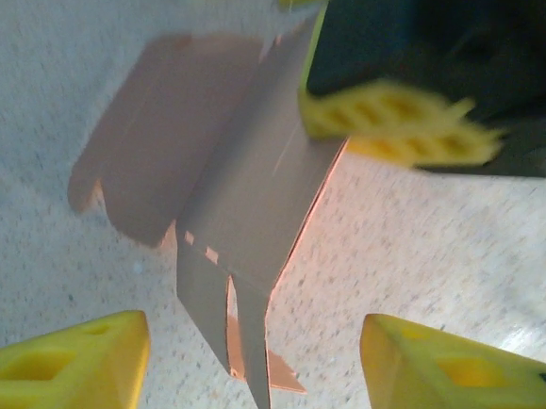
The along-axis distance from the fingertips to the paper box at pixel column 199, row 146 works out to 25 centimeters.
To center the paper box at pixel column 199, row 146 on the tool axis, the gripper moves 5 centimeters to the left and 4 centimeters down.
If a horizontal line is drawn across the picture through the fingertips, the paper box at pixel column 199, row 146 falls above it.
